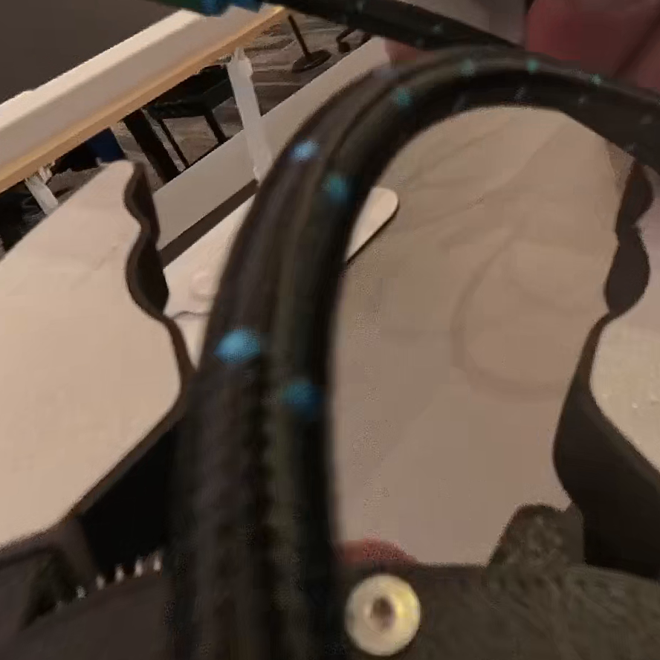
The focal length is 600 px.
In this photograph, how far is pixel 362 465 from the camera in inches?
11.19

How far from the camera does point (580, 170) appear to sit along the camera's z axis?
359 millimetres

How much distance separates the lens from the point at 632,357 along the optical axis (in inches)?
2.98

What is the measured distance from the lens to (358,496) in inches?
10.81

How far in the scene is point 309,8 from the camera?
3.96 inches

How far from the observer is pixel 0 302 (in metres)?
0.09

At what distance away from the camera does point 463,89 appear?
0.07 m

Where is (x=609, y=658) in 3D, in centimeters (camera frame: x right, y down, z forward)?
(2.2, 2.5, 5.1)

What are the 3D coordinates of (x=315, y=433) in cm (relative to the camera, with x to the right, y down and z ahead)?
(-0.1, 0.7, 4.9)

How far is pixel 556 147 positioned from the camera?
0.39m

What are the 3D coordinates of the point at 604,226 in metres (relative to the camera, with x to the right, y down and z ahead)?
(0.154, -0.058, 0.315)

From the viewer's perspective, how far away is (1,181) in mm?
293
